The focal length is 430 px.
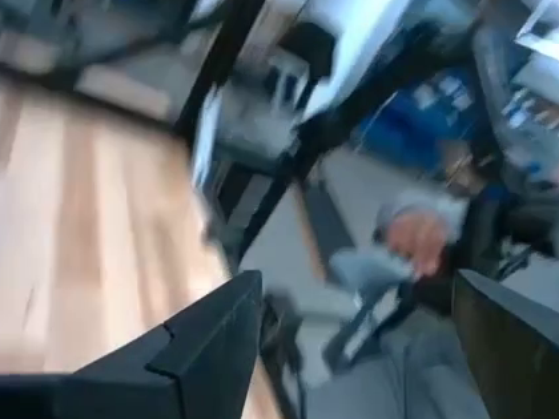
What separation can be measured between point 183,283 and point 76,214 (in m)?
0.136

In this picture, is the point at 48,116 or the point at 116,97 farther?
the point at 116,97

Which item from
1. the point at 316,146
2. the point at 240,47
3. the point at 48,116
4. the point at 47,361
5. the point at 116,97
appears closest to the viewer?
the point at 47,361

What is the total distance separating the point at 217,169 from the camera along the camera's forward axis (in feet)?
2.619

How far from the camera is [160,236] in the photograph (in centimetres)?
52.4

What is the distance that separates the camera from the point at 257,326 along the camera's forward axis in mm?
99

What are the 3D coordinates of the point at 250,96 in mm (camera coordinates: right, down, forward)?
(-196, -808, 3120)

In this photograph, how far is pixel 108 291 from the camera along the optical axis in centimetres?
41.4

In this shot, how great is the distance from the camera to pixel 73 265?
421mm

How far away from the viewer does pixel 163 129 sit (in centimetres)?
75.3

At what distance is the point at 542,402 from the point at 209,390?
55mm

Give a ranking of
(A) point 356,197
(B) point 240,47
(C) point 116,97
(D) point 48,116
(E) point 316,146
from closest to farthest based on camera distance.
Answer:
(D) point 48,116 → (B) point 240,47 → (C) point 116,97 → (E) point 316,146 → (A) point 356,197

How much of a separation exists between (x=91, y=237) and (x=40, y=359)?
0.160 meters

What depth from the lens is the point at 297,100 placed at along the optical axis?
9.802 ft

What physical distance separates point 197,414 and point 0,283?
0.369m

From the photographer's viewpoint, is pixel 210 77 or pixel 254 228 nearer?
pixel 210 77

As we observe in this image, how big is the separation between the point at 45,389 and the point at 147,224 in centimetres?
51.5

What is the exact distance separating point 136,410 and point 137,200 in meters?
0.546

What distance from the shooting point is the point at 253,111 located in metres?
3.101

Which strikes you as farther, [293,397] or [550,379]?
[293,397]

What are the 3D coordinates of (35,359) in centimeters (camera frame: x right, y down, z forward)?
(-17.5, 10.9, 32.6)

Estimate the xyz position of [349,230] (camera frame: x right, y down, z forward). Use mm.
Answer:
(506, 153, 3064)

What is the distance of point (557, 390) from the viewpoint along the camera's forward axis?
0.207 ft
